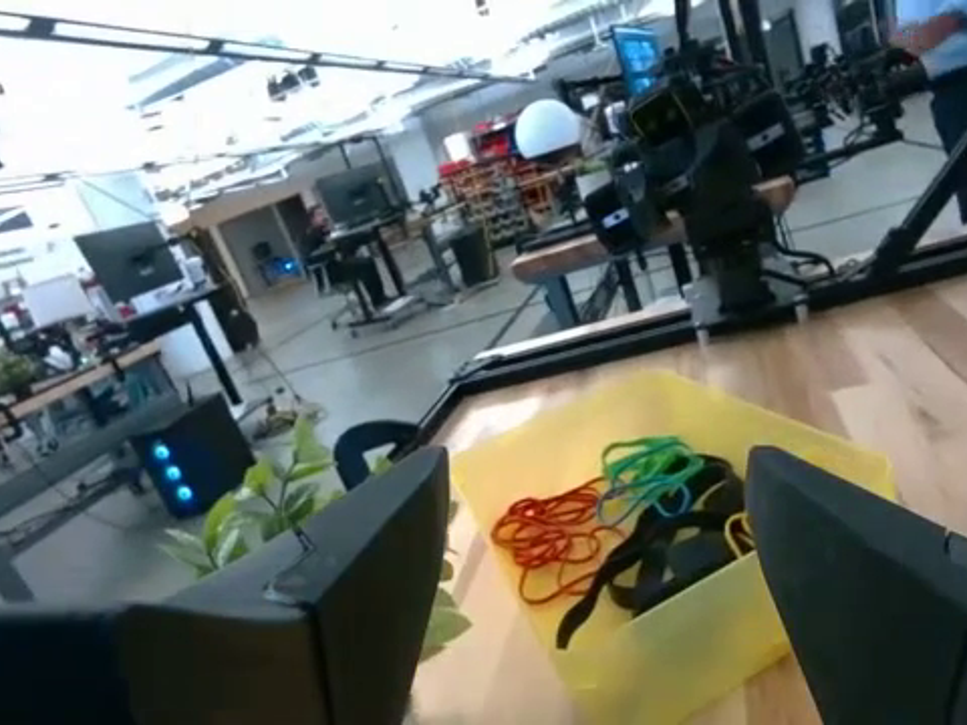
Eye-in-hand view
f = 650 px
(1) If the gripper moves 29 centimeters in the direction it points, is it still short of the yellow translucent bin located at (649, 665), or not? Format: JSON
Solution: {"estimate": false}
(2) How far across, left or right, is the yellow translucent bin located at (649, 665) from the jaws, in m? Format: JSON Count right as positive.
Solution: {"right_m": 0.030}
